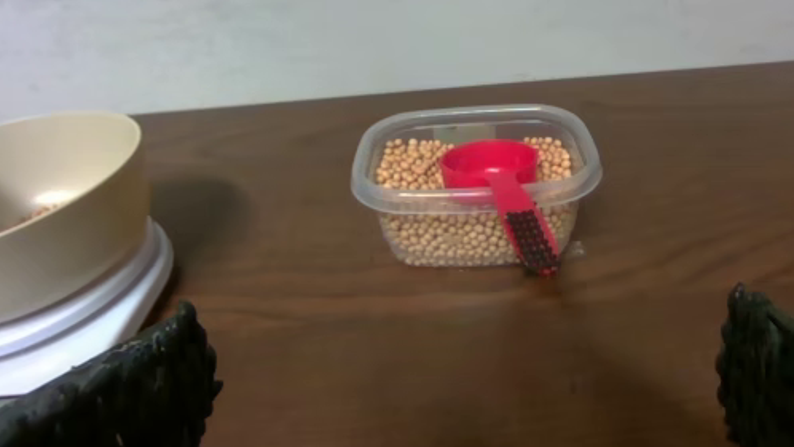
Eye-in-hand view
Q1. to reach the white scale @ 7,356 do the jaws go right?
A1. no

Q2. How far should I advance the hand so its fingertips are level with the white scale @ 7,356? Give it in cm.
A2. 14 cm

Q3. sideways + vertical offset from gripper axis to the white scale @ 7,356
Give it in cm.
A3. left by 24 cm, then down by 14 cm

